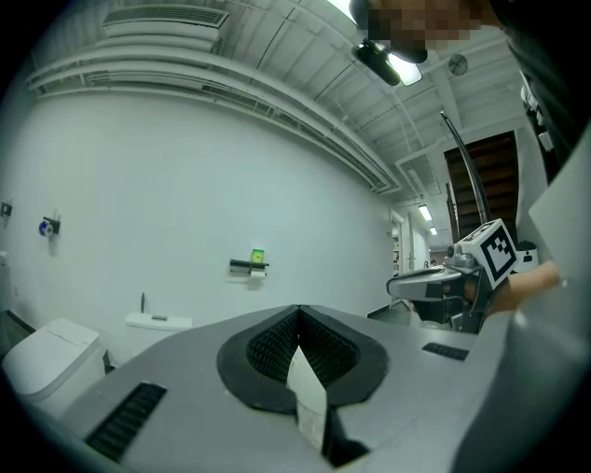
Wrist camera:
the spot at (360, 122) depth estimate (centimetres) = 147.6
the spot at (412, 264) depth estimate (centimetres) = 239.2
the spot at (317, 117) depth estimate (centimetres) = 146.6
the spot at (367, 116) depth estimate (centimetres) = 135.5
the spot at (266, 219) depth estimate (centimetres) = 123.1
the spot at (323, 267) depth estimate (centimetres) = 152.6
